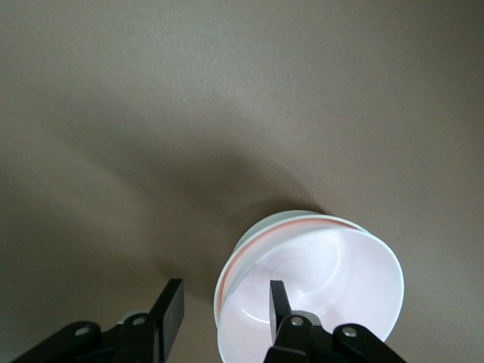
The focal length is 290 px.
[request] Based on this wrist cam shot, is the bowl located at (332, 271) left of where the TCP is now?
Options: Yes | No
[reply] No
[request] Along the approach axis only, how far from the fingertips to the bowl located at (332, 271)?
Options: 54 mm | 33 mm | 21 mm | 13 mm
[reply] 54 mm
